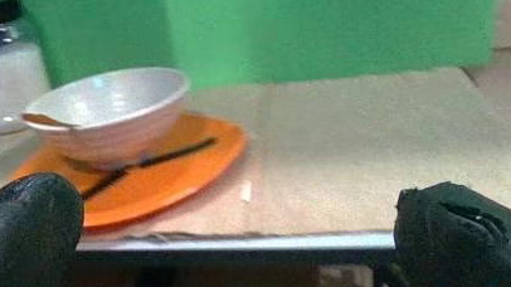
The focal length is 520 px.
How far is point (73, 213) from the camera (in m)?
0.10
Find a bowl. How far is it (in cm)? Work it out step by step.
Location: (122, 129)
Edge pixels: (42, 138), (184, 100)
Span in the image = √((184 - 42)² + (138 - 100)²) = 147 px
Real span ≈ 12.8 cm
Depth = focal length × real span / span in the image = 520 × 12.8 / 147 = 45.3 cm
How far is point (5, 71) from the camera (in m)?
0.61
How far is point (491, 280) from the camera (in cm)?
7.1
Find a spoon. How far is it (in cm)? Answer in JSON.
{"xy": [40, 118], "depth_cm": 47.4}
